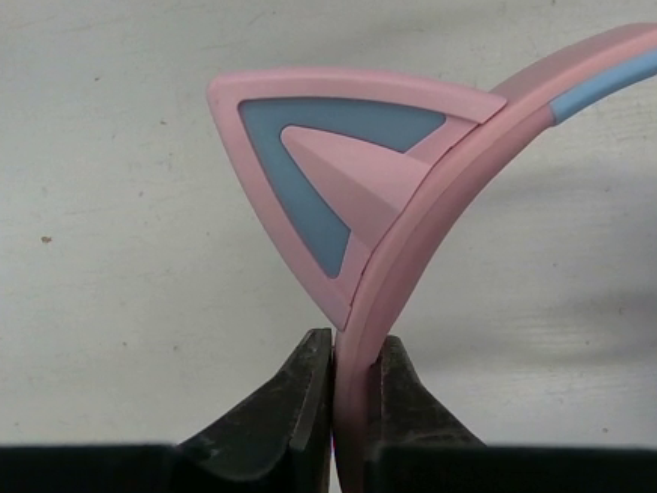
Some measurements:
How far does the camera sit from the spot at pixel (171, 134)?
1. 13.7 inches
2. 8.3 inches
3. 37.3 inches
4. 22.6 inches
1
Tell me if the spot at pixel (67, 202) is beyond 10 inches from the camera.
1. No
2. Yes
2
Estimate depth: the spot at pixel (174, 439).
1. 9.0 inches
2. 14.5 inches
2
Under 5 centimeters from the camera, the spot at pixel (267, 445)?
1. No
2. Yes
1
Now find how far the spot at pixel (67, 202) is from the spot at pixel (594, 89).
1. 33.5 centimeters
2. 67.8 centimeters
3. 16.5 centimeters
1
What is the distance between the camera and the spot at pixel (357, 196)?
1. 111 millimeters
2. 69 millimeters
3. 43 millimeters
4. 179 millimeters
1
